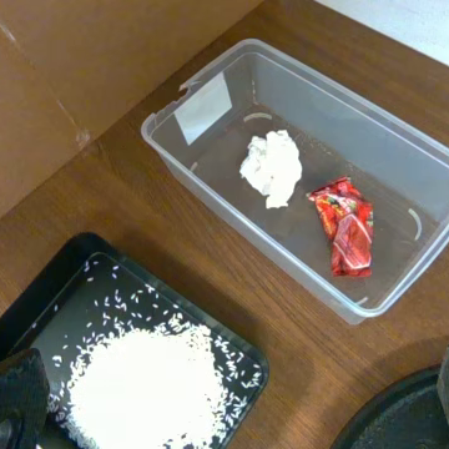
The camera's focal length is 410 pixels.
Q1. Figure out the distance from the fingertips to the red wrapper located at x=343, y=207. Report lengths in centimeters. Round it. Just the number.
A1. 37

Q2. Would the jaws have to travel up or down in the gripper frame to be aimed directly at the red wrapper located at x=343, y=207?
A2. down

